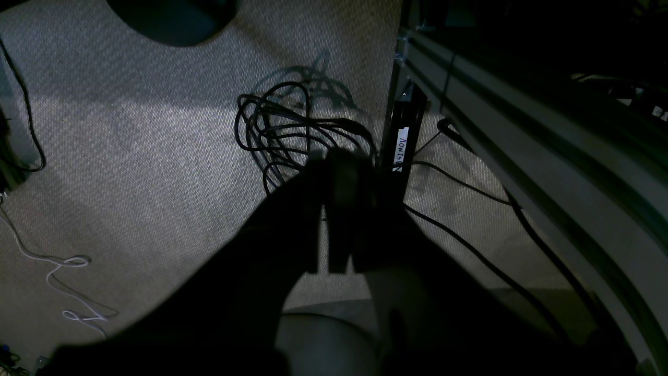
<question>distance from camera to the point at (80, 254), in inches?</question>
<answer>32.4</answer>
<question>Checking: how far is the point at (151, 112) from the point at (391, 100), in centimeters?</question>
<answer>49.4</answer>
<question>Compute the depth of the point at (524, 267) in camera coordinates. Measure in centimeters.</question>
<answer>88.9</answer>
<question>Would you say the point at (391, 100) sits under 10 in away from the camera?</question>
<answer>No</answer>
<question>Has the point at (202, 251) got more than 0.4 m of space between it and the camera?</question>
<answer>Yes</answer>
